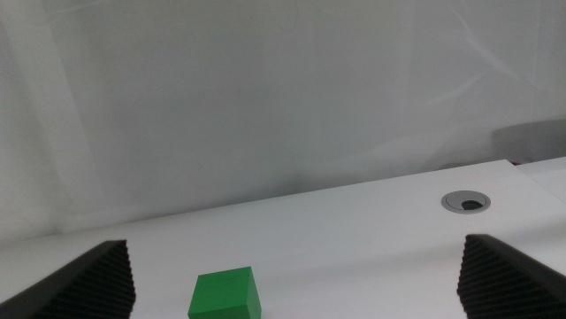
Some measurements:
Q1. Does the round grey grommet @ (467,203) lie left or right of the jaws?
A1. Right

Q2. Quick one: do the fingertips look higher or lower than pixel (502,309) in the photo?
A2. Higher

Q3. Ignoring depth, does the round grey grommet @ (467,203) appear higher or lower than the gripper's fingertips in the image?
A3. Higher

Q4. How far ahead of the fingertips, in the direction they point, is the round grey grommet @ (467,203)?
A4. 35.0 cm

